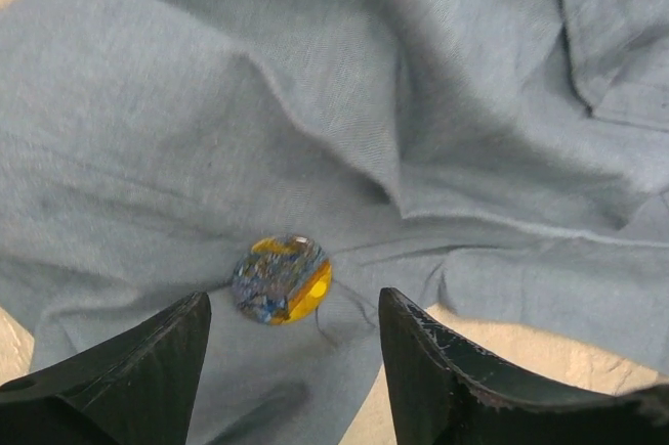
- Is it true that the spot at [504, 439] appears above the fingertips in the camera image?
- No.
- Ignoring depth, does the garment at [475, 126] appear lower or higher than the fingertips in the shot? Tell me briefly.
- In the shot, the garment at [475, 126] appears higher than the fingertips.
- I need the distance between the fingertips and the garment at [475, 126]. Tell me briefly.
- 8.5cm from the fingertips.
